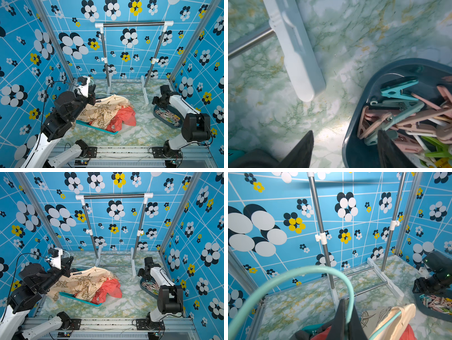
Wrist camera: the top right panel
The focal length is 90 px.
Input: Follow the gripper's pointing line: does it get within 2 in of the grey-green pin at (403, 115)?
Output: No.
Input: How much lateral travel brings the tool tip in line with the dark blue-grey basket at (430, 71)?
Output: 10.6 cm right.
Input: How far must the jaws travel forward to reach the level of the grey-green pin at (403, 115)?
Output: 3.9 cm.
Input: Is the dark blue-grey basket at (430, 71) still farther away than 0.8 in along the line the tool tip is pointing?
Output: Yes.
